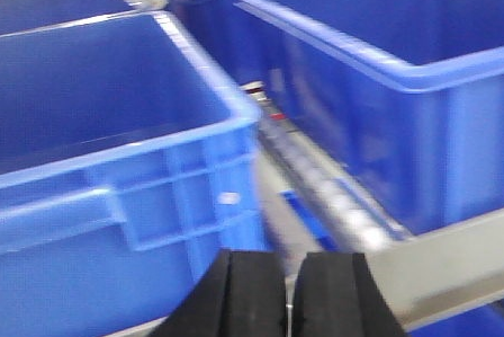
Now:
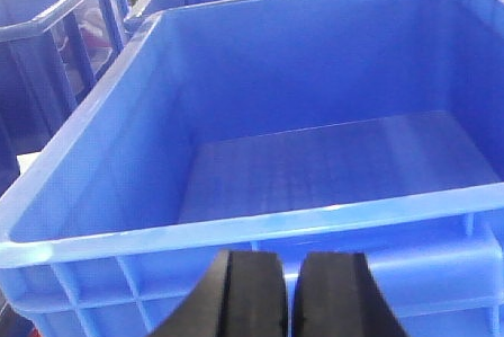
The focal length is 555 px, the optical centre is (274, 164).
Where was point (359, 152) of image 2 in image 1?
hidden
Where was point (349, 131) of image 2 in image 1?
[93, 147]
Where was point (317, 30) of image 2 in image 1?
[52, 65]
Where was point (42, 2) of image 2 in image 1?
out of view
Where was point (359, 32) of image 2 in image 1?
[89, 64]
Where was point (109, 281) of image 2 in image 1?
out of view
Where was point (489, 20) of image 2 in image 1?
[171, 52]
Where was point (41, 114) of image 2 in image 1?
out of view
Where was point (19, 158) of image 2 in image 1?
out of view
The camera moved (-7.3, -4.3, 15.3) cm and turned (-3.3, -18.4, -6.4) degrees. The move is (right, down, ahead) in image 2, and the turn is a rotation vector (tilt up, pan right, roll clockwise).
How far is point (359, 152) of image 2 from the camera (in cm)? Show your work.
In image 1: hidden, so can't triangulate
Depth by eye ≈ 57.5 cm
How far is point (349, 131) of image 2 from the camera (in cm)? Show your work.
In image 1: (93, 147)
Lens distortion: small
Without the rotation = (93, 147) rotated by (3.3, 18.4, 6.4) degrees = (281, 107)
Parallax in x = 281 - 349 = -68 px
Pixels from centre = 281 - 274 = 7 px
Depth = (focal length * move right - pixels from centre * move ahead) / parallax = (555 * (-7.3) - 7 * 15.3) / (-68) = (-4051.5 - 107.1) / (-68) = -4158.6 / (-68) = 61.2 cm
